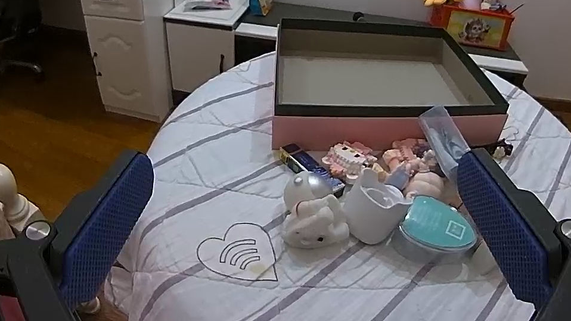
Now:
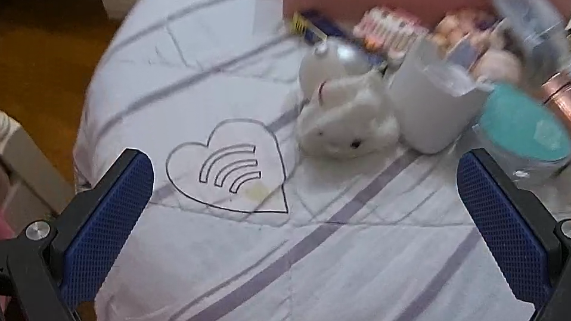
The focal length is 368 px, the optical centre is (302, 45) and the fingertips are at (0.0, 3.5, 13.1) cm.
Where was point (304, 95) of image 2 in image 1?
[287, 208]
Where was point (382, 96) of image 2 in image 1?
[336, 210]
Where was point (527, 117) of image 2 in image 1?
[441, 219]
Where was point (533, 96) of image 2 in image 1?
[449, 204]
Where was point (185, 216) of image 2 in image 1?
[211, 283]
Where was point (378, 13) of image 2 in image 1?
[340, 148]
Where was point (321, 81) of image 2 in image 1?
[297, 201]
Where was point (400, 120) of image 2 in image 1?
[350, 224]
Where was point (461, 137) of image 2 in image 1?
[393, 233]
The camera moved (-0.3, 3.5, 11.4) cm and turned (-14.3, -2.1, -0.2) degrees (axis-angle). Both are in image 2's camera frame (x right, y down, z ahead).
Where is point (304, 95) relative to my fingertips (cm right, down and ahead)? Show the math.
In image 1: (287, 208)
Lens distortion: too large to triangulate
Depth by eye ≈ 21.1 cm
Right of the camera = (x − centre x) × depth / focal length = (304 − 302) × 21.1 / 368 = 0.1 cm
Down from the camera = (y − centre y) × depth / focal length = (95 − 45) × 21.1 / 368 = 2.9 cm
From the fingertips = (right, down, depth) − fingertips = (0.1, 2.9, 21.1) − (0.0, 3.5, 13.1) = (0.1, -0.6, 8.0) cm
Between the fingers? no
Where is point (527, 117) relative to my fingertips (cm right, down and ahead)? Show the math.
In image 1: (441, 219)
Lens distortion: too large to triangulate
Depth by eye ≈ 18.2 cm
Right of the camera ≈ 13.1 cm
Down from the camera ≈ 4.2 cm
From the fingertips = (right, down, depth) − fingertips = (13.1, 4.2, 18.2) − (0.0, 3.5, 13.1) = (13.1, 0.7, 5.1) cm
Between the fingers? no
